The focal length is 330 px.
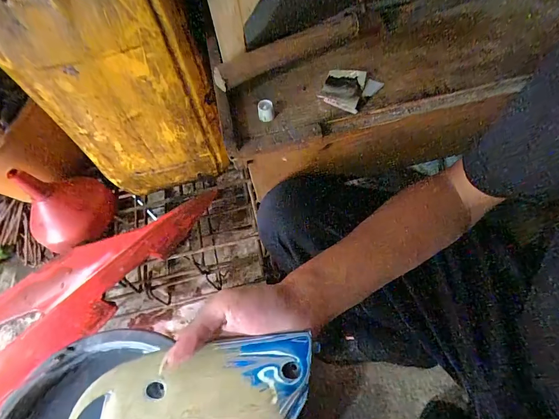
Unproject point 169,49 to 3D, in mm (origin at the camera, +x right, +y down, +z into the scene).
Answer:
(-131, -192, 392)

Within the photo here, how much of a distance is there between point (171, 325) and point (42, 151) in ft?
1.341

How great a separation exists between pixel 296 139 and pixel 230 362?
0.223 meters

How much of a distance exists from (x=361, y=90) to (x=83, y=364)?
1.700ft

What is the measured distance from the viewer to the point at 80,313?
1.619 ft

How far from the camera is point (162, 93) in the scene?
1.399 feet

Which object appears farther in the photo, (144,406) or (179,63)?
(179,63)

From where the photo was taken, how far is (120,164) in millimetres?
518

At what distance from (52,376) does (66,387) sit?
0.96 inches

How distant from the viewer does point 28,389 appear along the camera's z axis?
0.428 m

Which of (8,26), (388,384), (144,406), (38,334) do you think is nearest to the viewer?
(144,406)

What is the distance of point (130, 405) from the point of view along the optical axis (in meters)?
0.246

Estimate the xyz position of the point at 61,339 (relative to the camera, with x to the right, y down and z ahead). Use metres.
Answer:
(-0.325, 0.194, 0.490)

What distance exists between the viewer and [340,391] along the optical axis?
25.37 inches

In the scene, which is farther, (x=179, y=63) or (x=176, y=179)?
(x=176, y=179)

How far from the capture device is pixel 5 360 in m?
0.469

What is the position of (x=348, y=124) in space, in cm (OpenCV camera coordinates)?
(7.6, -9.4, 36.0)

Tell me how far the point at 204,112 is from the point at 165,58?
0.331ft

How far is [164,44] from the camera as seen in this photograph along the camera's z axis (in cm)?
38.3

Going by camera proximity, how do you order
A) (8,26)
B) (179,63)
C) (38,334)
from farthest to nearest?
(38,334)
(179,63)
(8,26)

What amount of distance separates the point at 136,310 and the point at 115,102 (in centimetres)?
48.2

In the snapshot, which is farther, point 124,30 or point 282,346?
point 124,30

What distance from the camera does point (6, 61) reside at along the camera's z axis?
1.170 ft
